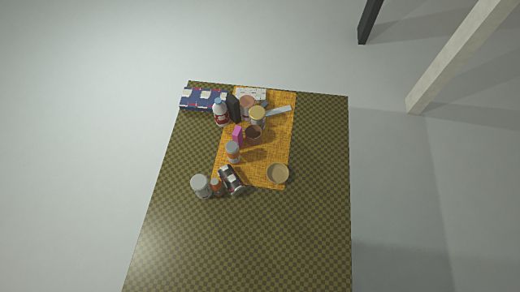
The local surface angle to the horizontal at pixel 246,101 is 0°.
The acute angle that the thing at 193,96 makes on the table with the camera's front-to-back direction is 83°.
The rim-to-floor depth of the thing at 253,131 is 6.9 cm.
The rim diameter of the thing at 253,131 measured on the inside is 6.9 cm.
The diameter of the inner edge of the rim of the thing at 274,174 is 8.9 cm.
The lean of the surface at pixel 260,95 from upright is 89°.
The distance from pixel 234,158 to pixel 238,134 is 10.1 cm.
